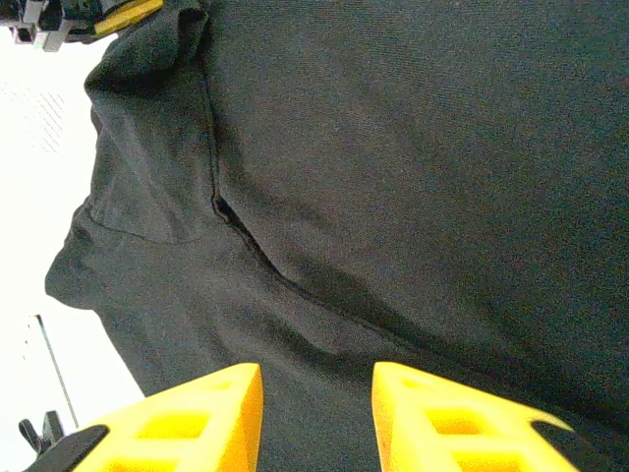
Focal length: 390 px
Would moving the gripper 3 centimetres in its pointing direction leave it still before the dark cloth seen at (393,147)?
yes
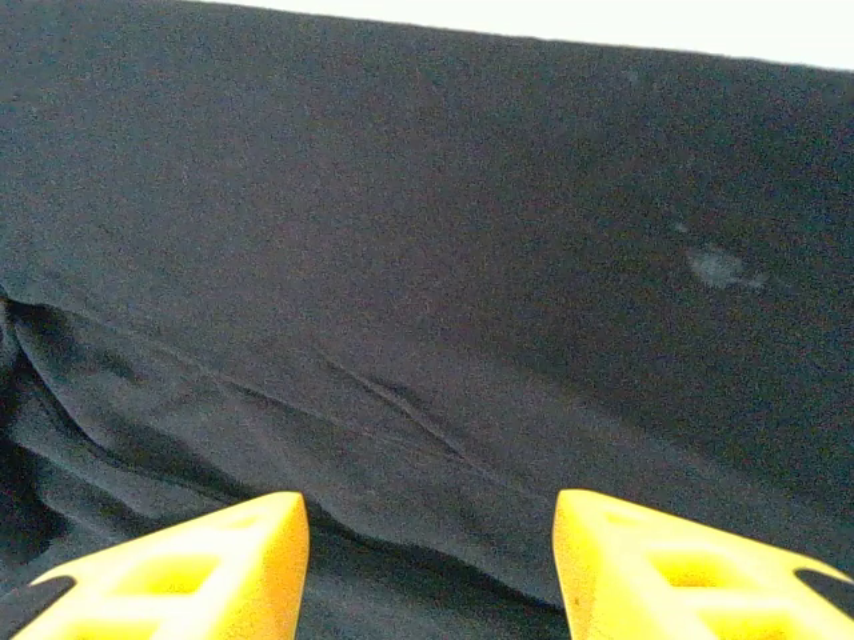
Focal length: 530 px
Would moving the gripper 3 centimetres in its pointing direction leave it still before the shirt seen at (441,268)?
yes
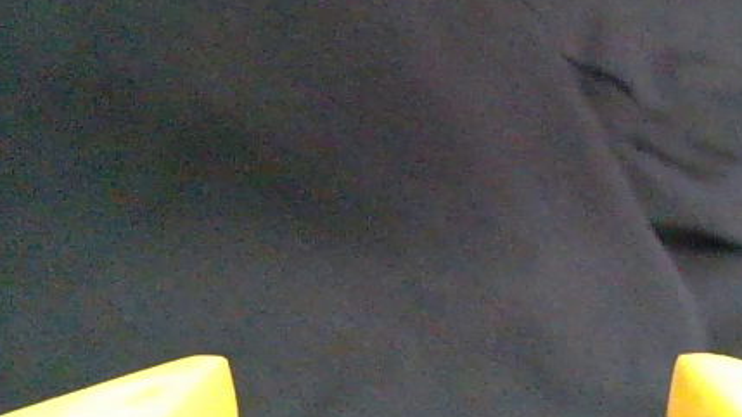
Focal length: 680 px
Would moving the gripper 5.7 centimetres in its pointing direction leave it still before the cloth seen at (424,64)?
yes
